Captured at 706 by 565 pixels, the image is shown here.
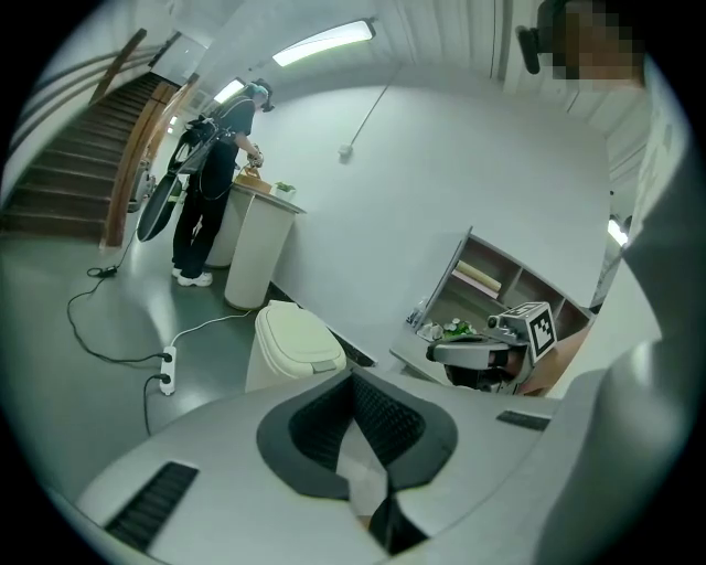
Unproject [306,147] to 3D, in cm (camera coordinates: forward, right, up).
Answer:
(137.8, -50.2, 136.6)

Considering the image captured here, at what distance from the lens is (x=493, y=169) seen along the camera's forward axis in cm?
77.9

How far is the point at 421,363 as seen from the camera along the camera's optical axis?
0.56 meters

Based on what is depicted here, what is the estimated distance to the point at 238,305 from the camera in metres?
1.03

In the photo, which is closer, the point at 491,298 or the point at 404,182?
the point at 491,298

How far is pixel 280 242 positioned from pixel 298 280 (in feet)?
1.31

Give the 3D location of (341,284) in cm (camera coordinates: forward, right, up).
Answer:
(121.5, -10.5, -1.7)

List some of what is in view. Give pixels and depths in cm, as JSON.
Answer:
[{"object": "person", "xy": [215, 210], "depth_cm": 92.0}]

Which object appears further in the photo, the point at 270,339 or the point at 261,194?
the point at 261,194

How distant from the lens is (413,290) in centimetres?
100.9

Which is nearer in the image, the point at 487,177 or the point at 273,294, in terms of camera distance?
the point at 487,177

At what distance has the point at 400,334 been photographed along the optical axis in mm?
749

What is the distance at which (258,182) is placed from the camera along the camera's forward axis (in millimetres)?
1127

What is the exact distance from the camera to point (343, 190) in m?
1.20

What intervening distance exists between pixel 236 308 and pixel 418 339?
1199 mm

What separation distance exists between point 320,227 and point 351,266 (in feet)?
1.40

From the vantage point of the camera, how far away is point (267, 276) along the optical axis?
3.720ft

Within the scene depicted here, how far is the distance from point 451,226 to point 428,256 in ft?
0.78
